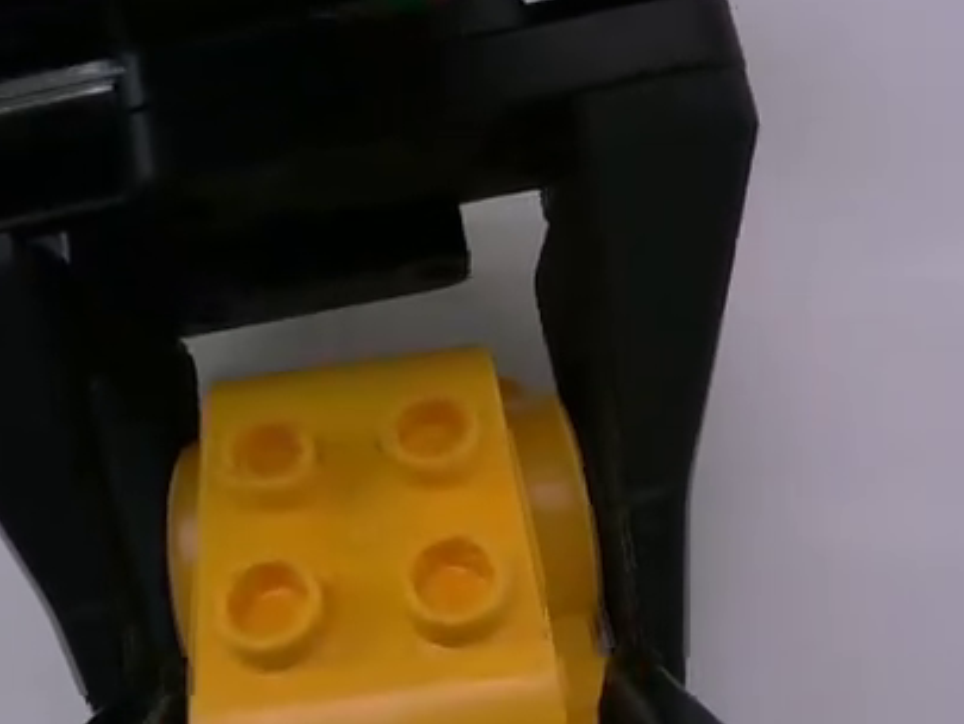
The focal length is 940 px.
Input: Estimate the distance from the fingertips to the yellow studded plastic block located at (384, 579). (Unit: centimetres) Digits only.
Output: 1.3
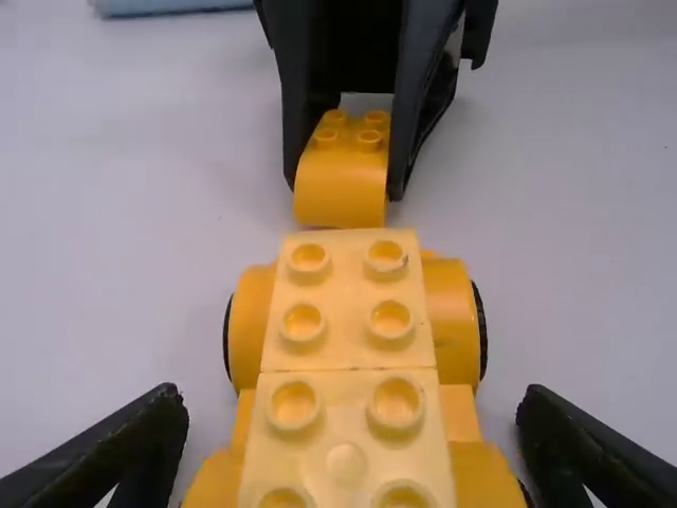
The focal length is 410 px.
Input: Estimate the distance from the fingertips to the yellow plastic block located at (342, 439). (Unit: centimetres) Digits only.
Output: 3.2
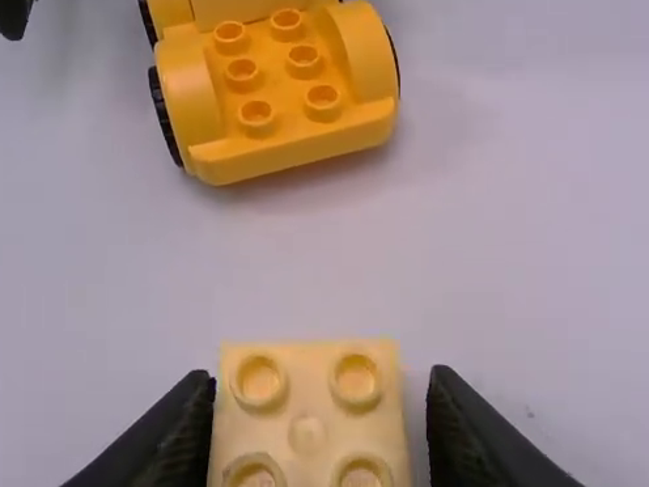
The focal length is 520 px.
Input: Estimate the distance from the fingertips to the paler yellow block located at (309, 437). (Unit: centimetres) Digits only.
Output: 0.9
